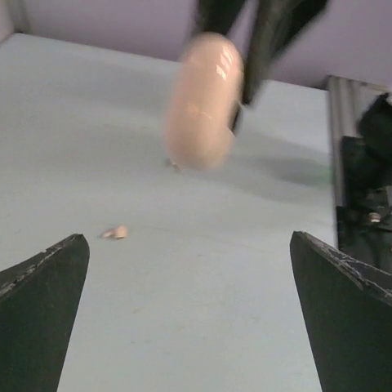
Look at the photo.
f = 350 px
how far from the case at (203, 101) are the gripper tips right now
Approximately 5.8 cm.

